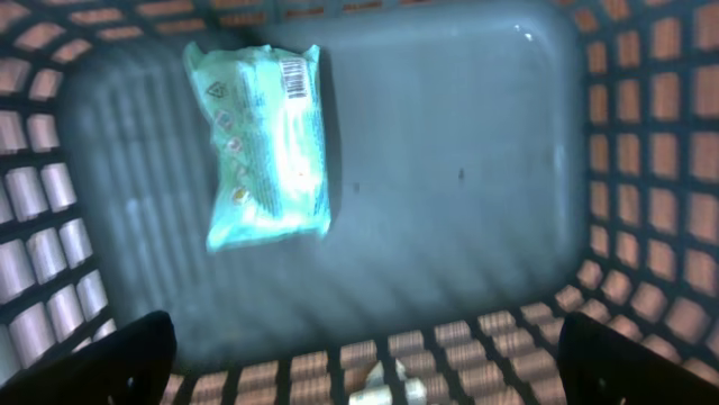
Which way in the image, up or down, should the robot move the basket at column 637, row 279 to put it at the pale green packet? up
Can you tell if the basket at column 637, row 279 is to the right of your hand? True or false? True.
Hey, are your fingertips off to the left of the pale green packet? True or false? False.
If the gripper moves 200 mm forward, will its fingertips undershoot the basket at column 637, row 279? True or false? False.
